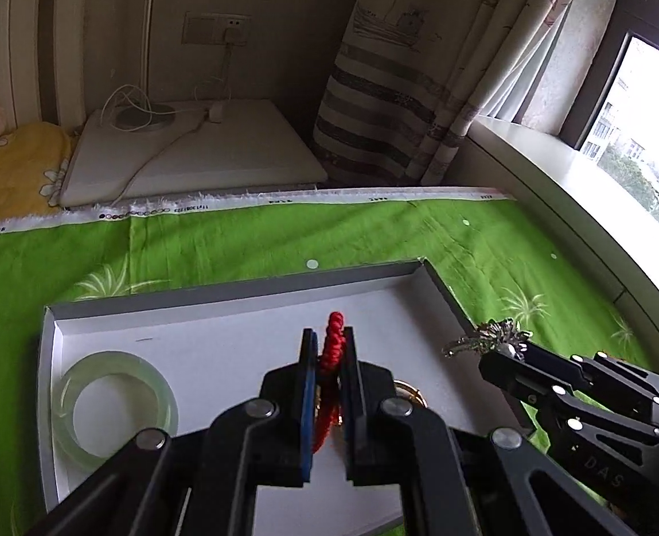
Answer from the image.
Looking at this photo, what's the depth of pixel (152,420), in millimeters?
roughly 172 mm
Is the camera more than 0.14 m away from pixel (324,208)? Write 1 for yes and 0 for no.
1
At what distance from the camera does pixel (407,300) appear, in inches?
roughly 11.4 in
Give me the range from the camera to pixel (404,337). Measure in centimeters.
roughly 26.4 cm
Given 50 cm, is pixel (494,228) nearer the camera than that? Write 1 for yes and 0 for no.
1
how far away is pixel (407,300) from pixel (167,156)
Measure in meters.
roughly 0.546 m
